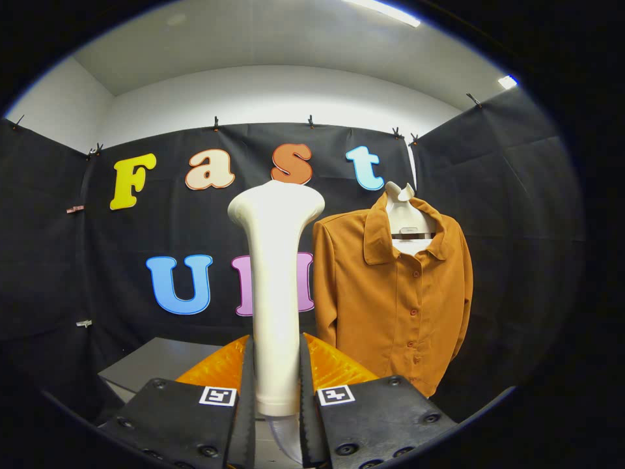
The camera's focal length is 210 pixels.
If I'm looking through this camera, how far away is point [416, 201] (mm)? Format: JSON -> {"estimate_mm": 476}
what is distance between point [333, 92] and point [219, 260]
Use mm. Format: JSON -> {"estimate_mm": 1409}
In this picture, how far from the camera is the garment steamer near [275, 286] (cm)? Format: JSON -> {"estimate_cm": 12.8}
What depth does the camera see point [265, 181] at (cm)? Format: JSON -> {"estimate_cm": 95.8}
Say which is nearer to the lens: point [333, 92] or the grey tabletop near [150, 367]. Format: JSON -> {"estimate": "grey tabletop near [150, 367]"}
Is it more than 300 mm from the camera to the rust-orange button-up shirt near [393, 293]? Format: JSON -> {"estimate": true}
